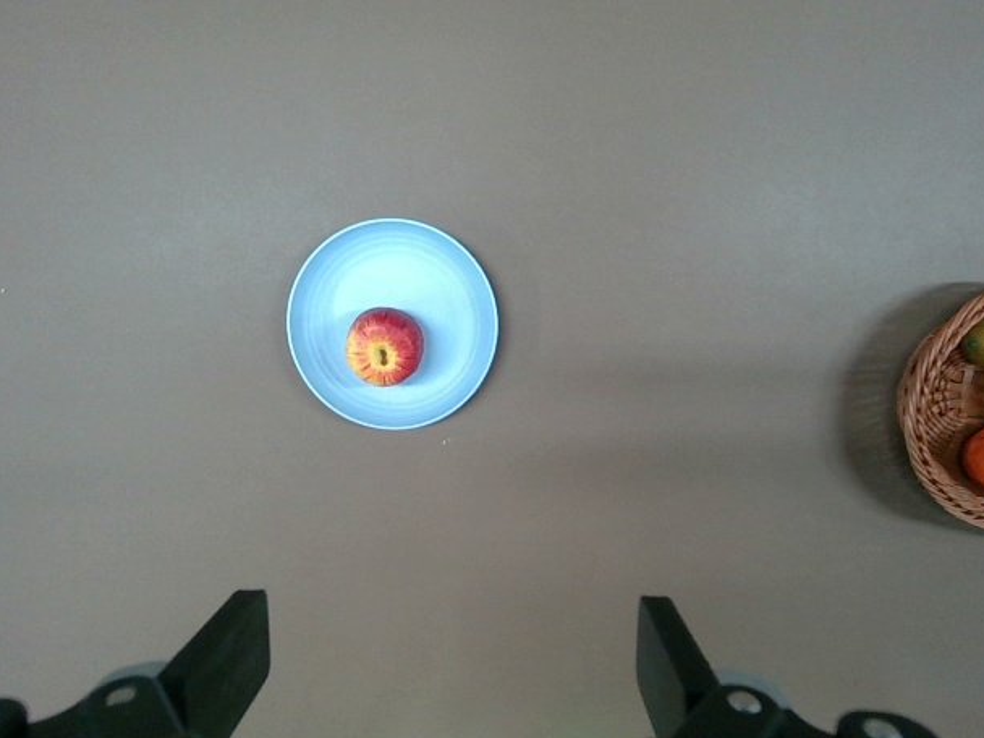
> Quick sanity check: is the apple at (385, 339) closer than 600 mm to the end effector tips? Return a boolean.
True
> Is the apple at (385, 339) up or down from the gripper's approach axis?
Up
